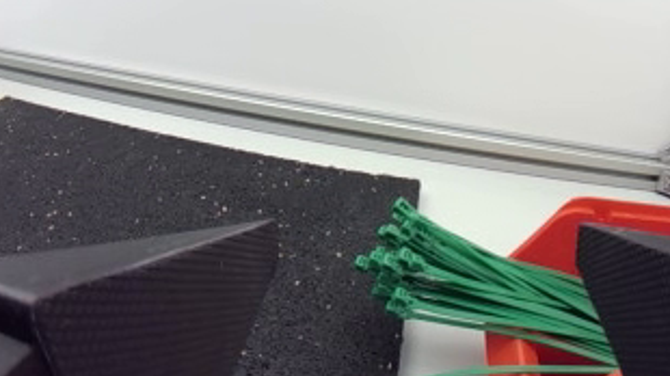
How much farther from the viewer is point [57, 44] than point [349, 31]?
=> 115 millimeters
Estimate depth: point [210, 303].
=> 84 millimeters
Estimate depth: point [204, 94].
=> 629 millimeters
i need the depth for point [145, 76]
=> 659 millimeters
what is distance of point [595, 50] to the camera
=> 525 millimeters
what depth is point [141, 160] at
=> 504 millimeters
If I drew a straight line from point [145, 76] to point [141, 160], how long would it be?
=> 210 millimeters
